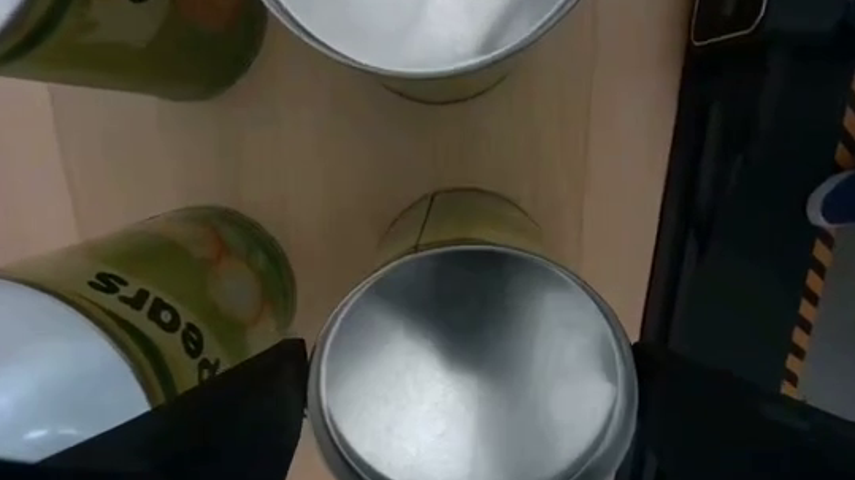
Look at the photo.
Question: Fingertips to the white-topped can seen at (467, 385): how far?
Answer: My estimate: 0.5 cm.

